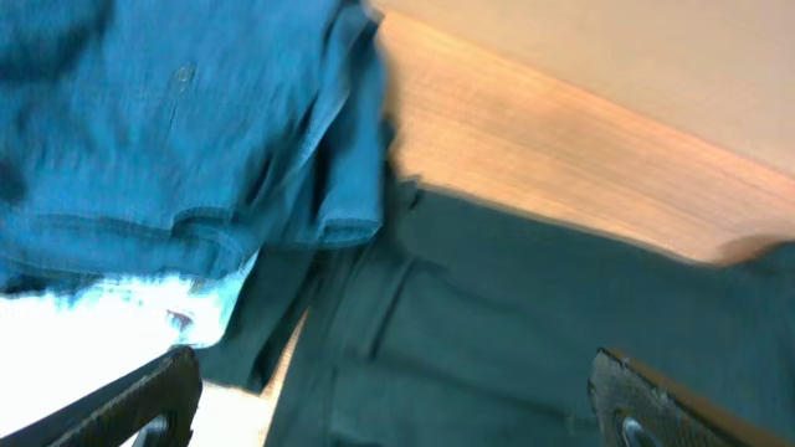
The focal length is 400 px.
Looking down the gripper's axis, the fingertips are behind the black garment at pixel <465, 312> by 19.8 centimetres.
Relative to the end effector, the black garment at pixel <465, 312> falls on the right.
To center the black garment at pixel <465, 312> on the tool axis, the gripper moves 5.6 centimetres to the right and 14.1 centimetres down.
